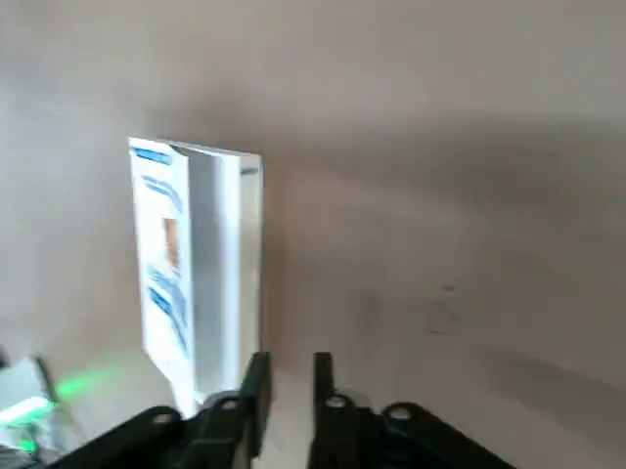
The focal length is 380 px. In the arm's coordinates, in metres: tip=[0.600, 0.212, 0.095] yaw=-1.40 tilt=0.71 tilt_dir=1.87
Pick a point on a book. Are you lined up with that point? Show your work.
Book: pixel (171, 265)
Spot straight below the gripper: (401, 303)
Error right in the image: about -0.204 m
Error up in the image: about -0.004 m
Image right, in the arm's axes = (cos(yaw), sin(yaw)) = (cos(-1.40), sin(-1.40)) = (0.170, -0.985)
Image up, in the arm's axes = (-sin(yaw), cos(yaw)) = (0.985, 0.170)
Move = error right * image right + error up * image up = -0.204 * (0.170, -0.985) + (-0.004) * (0.985, 0.170) = (-0.039, 0.200) m
Goal = tip + move = (0.600, 0.212) + (-0.039, 0.200) = (0.561, 0.412) m
Distance to move = sqrt((-0.039)^2 + 0.200^2) = 0.204 m
Lined up (within 0.02 m)? 0.204 >= 0.02, so no
